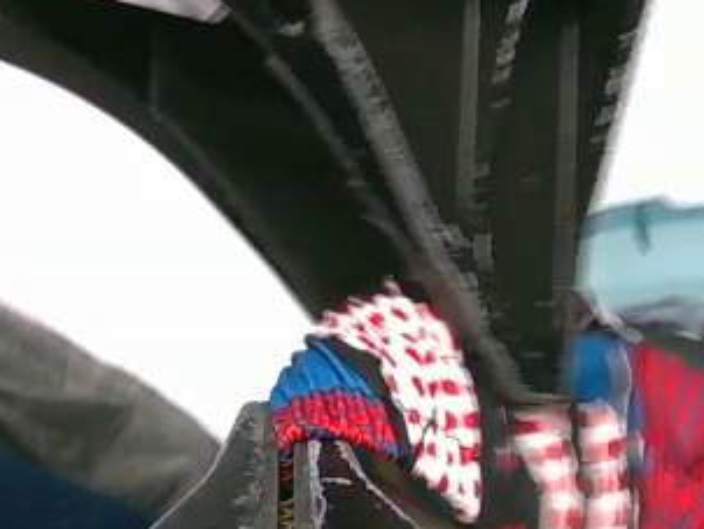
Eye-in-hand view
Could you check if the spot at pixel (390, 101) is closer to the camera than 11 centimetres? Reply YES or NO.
NO
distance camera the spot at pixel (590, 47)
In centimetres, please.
Approximately 16 centimetres.
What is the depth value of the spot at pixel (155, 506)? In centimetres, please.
Close to 33 centimetres.
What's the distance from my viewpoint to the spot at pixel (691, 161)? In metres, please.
0.49 metres, roughly.
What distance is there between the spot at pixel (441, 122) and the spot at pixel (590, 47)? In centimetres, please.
Close to 3 centimetres.
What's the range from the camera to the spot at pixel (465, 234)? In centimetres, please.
Depth: 15 centimetres.
